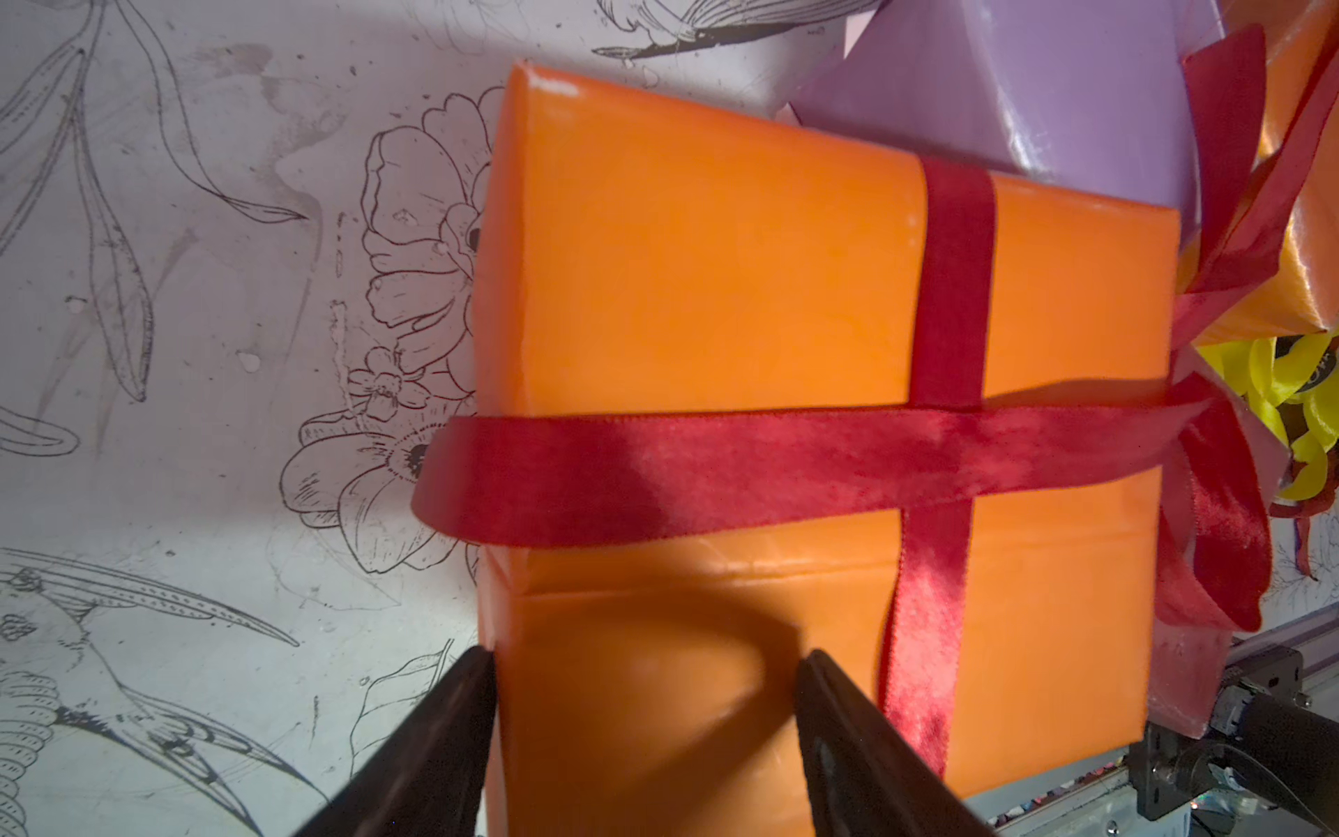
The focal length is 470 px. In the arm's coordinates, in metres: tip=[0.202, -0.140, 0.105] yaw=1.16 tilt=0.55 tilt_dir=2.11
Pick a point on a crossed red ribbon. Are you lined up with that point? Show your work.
Crossed red ribbon: at (796, 465)
Where the gripper would land: (646, 676)
Offset right in the image ~ 0.025 m
Offset up in the image ~ 0.041 m
Image right, in the arm's axes = (cos(yaw), sin(yaw)) = (cos(1.16), sin(1.16)) = (0.399, 0.917)
Image up, in the arm's axes = (-sin(yaw), cos(yaw)) = (-0.917, 0.399)
Move = offset right * image right + offset up * image up = 0.025 * (0.399, 0.917) + 0.041 * (-0.917, 0.399) = (-0.028, 0.039) m
Target = tip + move = (0.202, -0.140) + (-0.028, 0.039) = (0.174, -0.101) m
Distance to move = sqrt((-0.028)**2 + 0.039**2) = 0.048 m
Lined up (within 0.02 m)? 0.048 >= 0.02, so no
